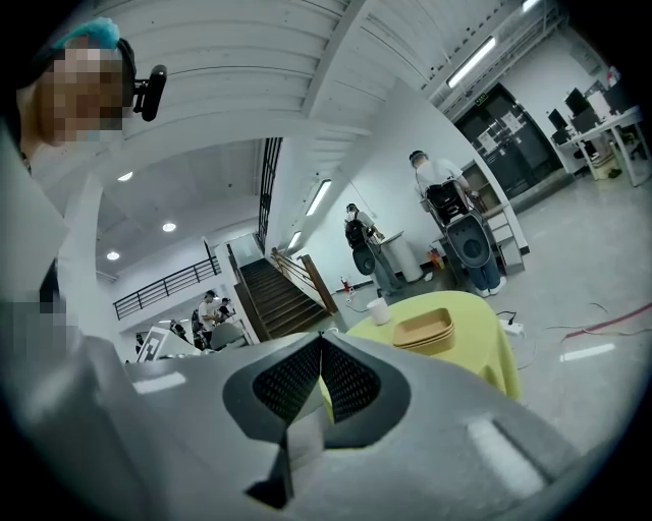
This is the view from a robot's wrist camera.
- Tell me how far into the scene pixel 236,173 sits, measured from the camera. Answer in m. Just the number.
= 4.84
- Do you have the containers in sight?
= Yes.
